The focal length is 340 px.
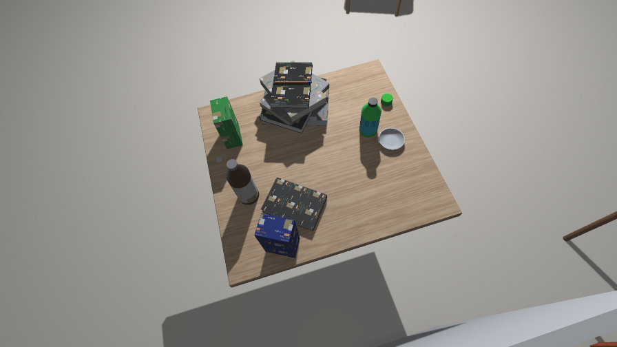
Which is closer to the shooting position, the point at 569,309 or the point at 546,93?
the point at 569,309

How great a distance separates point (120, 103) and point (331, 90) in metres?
1.81

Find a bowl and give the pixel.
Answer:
(391, 138)

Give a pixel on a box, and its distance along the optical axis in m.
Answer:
(277, 235), 0.891 m

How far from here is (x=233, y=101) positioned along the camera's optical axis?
52.30 inches

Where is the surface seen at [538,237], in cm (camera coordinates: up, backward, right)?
(-34.4, -181.1, 122.9)

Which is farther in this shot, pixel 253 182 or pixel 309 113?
pixel 309 113

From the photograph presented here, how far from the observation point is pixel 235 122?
3.904ft

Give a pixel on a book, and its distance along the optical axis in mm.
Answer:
[291,90], 1161 mm

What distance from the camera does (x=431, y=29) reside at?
256.1cm

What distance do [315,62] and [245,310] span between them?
1.72 meters

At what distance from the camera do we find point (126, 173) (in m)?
2.15

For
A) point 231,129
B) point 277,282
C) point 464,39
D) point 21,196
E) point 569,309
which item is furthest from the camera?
point 464,39

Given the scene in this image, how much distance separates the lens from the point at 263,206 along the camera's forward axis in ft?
3.59

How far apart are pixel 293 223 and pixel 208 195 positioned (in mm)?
1270

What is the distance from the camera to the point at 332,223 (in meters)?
1.08

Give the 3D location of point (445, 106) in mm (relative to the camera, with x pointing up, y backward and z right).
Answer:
(442, -2235, 904)

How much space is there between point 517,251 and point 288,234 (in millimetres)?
1481

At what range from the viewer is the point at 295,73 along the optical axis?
1196 millimetres

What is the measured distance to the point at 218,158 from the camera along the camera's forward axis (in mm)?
1212
